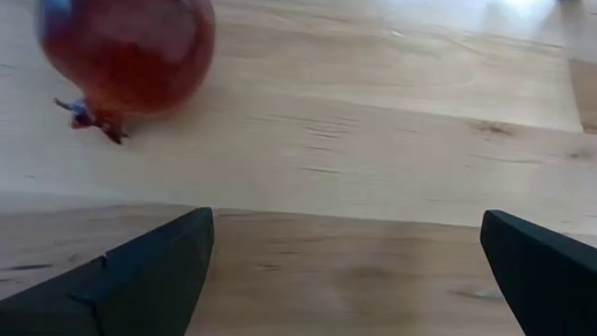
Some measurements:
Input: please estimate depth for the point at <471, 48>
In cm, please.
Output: 16.2
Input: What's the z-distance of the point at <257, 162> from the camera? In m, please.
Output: 0.131
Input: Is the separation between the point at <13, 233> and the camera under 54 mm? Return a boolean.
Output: False
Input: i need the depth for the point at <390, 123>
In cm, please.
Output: 14.4
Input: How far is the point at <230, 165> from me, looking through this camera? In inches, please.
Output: 5.1
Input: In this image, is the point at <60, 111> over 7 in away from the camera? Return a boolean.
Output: False
